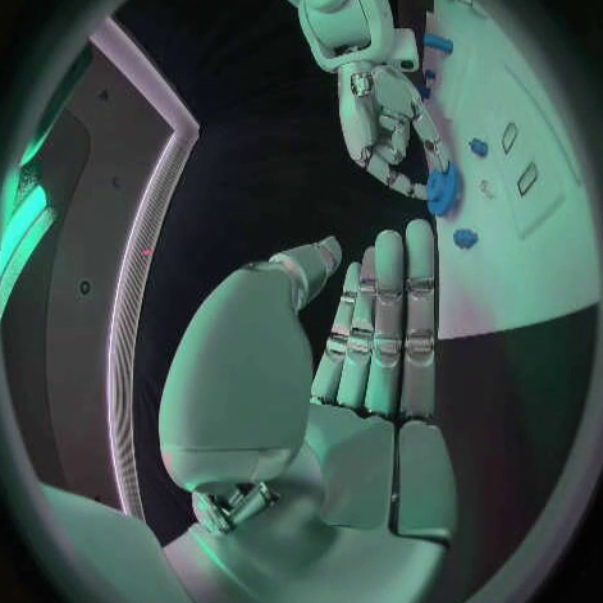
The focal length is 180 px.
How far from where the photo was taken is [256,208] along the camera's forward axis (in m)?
0.710

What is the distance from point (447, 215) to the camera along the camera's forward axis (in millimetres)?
196

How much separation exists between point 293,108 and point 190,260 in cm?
87.6

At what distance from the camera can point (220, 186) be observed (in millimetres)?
817

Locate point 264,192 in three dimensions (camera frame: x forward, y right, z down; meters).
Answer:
(0.707, -0.165, -0.386)

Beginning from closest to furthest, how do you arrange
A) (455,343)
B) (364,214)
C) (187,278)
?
(455,343) < (364,214) < (187,278)

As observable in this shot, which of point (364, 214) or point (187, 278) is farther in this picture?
point (187, 278)

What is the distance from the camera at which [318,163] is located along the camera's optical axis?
63.4cm

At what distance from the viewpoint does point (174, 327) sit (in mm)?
808

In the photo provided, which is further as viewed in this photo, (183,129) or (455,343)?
(183,129)

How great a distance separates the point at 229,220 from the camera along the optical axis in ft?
2.470

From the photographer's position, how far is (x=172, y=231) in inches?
36.82

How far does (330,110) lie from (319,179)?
0.375 m

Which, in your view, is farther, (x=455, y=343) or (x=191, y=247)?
(x=191, y=247)

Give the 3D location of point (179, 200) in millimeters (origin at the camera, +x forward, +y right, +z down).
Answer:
(961, -844, -562)

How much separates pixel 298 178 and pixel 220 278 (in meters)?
0.480

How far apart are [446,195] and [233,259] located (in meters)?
0.733

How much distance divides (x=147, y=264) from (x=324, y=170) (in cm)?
127.4

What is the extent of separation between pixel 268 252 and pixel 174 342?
2.185 feet

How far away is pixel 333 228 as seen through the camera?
1.900 ft

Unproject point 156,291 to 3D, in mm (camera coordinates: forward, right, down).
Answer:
(919, -955, -55)

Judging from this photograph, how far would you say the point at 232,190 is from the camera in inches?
30.75

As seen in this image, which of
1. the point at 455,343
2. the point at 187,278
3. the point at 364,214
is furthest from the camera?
the point at 187,278
